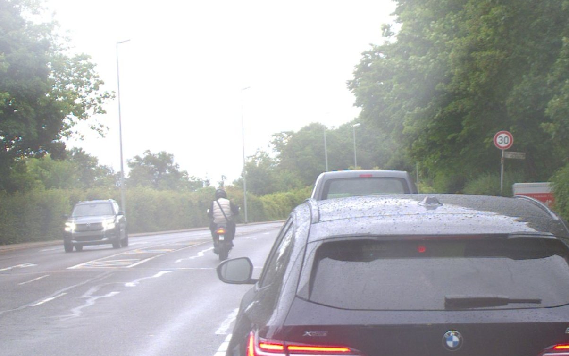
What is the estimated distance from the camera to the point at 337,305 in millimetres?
6193

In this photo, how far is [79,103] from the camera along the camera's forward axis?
220 ft

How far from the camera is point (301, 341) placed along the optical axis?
6.17 metres

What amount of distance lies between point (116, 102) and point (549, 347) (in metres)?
67.1

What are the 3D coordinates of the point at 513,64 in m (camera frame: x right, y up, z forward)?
(4.73, 2.32, 33.46)

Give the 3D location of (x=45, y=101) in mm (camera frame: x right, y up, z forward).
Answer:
(-9752, 3080, 65852)

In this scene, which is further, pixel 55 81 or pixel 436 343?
pixel 55 81

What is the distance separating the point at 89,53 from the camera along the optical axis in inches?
2830

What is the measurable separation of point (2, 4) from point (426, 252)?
61701mm

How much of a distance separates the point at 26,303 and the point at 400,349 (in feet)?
58.4

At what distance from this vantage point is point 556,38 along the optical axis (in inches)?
1294

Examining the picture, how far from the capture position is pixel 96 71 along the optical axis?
2839 inches

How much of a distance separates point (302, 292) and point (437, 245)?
0.55 m

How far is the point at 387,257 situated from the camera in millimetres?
6174

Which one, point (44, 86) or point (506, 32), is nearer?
point (506, 32)

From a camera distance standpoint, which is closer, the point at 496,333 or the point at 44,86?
the point at 496,333

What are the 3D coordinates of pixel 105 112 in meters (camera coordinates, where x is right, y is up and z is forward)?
(-8.00, 2.91, 72.46)

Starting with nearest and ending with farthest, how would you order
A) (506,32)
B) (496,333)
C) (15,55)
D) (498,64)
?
(496,333) < (506,32) < (498,64) < (15,55)

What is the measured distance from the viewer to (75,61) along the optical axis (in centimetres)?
7031

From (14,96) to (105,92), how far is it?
11992mm

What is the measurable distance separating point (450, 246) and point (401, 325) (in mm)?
359

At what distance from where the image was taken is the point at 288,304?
20.4ft

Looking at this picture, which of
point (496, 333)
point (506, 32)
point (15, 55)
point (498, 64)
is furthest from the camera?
point (15, 55)
